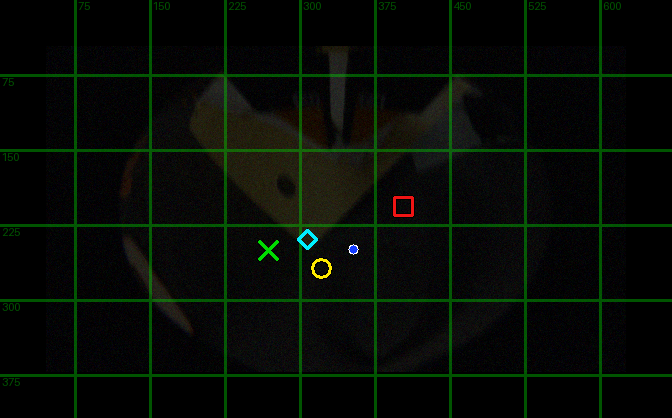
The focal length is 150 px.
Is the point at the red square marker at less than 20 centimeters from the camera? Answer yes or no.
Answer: No.
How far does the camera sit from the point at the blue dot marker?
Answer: 37.2 centimeters from the camera.
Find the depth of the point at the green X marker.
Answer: I'd say 31.8 centimeters.
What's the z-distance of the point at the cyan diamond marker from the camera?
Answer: About 41.5 centimeters from the camera.
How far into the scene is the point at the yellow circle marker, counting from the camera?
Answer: 33.7 centimeters.
